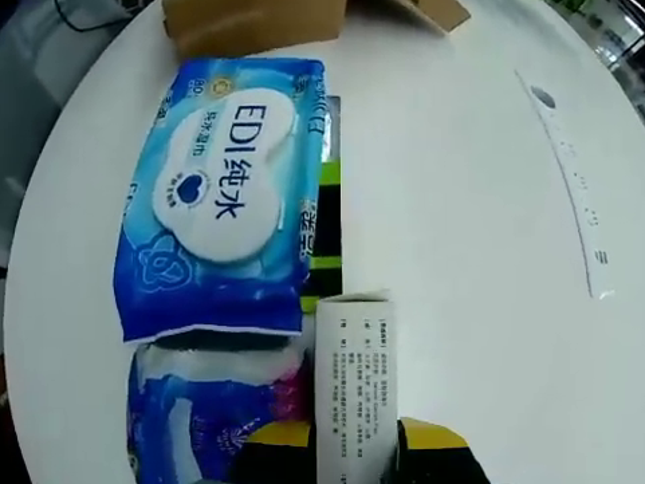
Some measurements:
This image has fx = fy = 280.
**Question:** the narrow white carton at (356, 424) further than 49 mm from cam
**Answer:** yep

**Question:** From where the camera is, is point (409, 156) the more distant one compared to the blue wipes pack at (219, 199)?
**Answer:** yep

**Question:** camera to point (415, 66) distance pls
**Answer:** 22.7 cm

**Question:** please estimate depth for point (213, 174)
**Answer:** 13.6 cm

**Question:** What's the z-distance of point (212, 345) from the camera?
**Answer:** 10.7 cm

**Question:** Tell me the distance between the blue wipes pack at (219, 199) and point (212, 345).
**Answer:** 6.8 cm

